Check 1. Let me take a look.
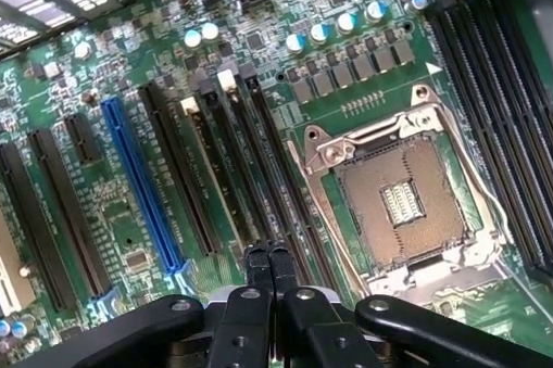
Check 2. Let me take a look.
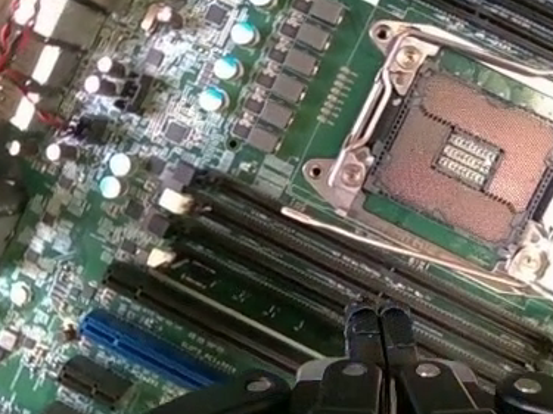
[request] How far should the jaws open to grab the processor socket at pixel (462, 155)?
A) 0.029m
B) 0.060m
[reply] B) 0.060m
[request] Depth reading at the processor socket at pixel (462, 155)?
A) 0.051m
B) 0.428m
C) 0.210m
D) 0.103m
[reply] C) 0.210m
